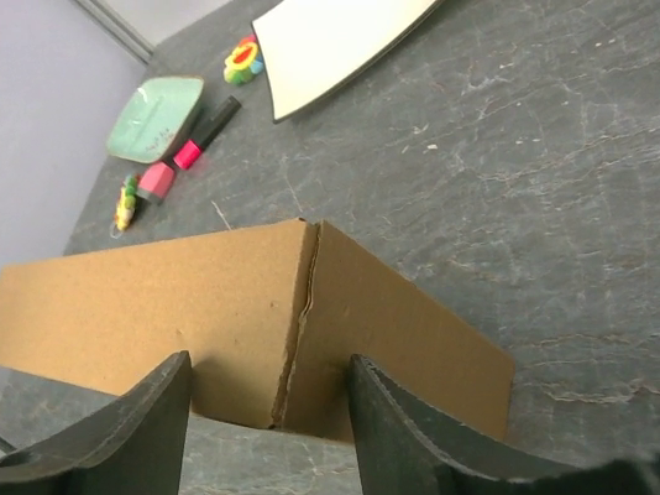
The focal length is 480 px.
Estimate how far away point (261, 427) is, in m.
0.128
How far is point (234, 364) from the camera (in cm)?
14.1
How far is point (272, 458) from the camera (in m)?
0.345
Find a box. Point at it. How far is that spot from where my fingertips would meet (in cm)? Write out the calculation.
Where the fingertips would meet: pixel (269, 366), depth ~ 14.9 cm
Box: pixel (271, 306), depth ~ 13.8 cm
Forward = object depth - fingertip depth = 13.8 - 14.9 = -1.1 cm
Right of the fingertips ~ 0.1 cm
Down from the fingertips ~ -1.8 cm
Distance = sqrt(forward**2 + right**2 + down**2) = sqrt((-1.1)**2 + 0.1**2 + (-1.8)**2) = 2.1 cm
